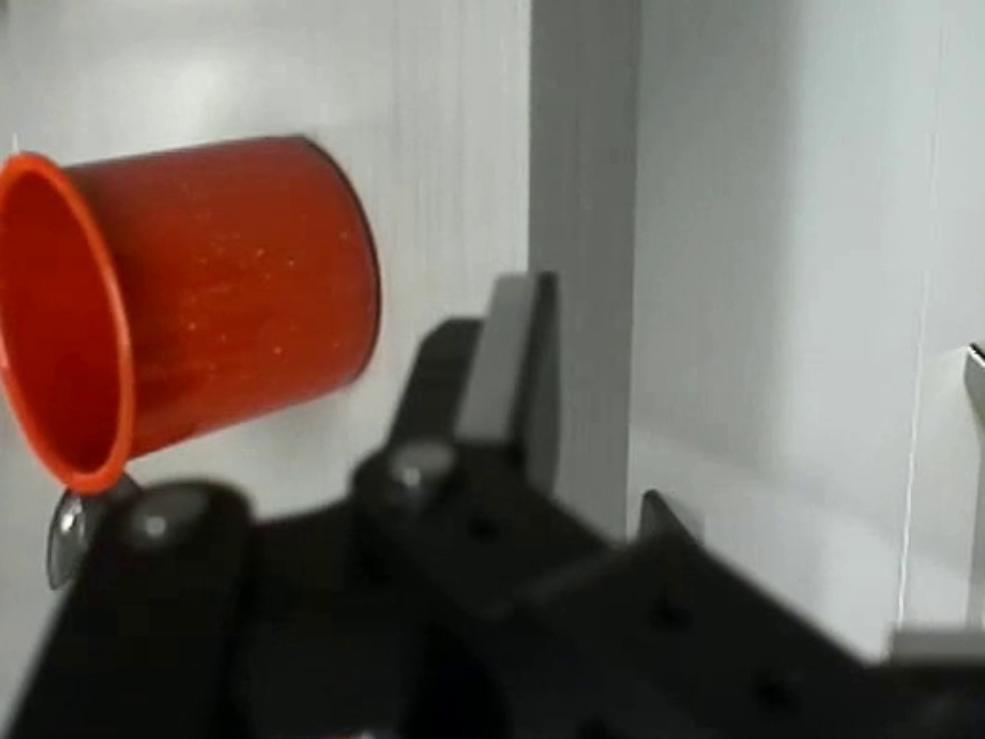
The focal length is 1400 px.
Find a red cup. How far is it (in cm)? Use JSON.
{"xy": [248, 286], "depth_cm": 36.5}
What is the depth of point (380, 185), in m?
0.392
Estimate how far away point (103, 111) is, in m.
0.508
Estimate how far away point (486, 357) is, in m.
0.136
